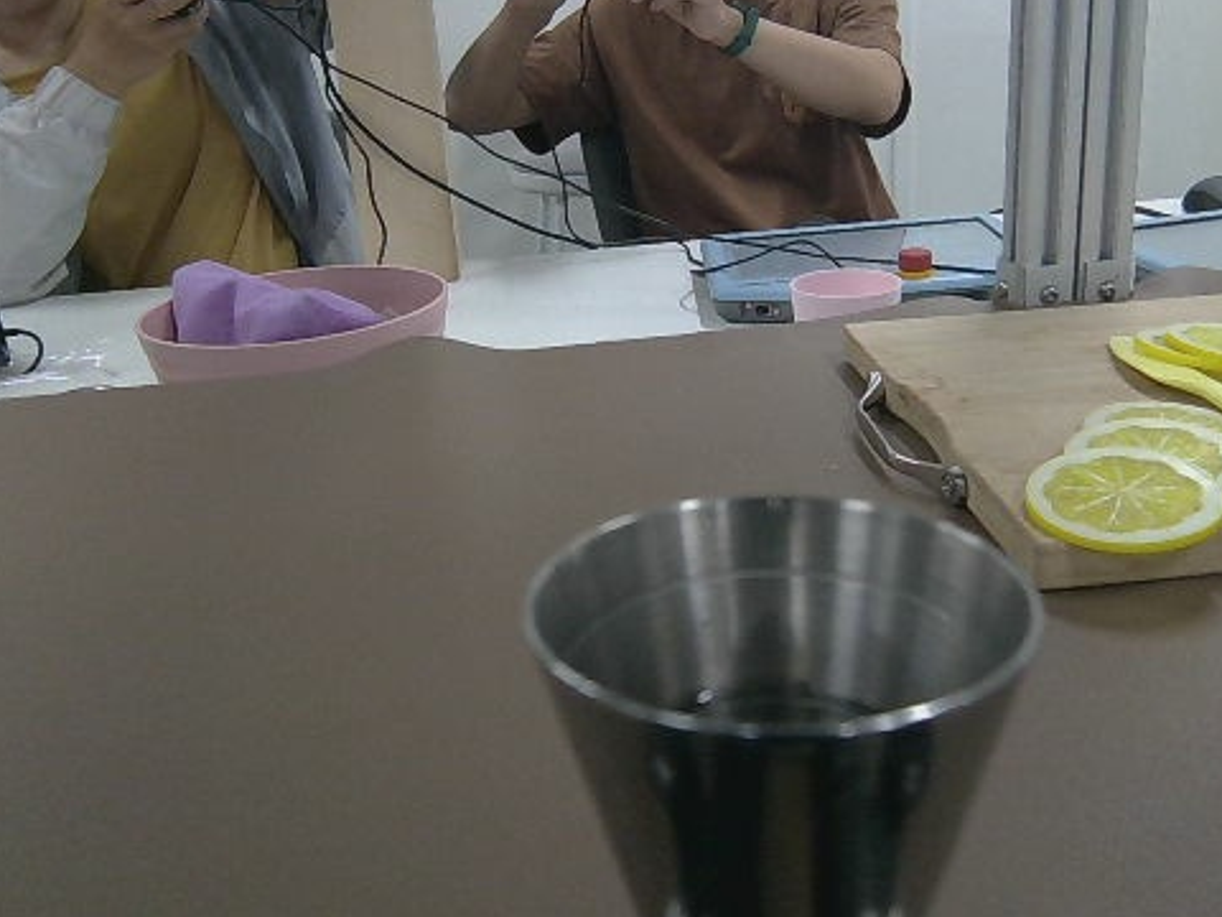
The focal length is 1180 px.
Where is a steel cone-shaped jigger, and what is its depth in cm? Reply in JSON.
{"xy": [787, 676], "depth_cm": 19.7}
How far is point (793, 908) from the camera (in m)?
0.151
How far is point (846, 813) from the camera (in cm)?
14.2
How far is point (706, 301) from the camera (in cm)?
106.3
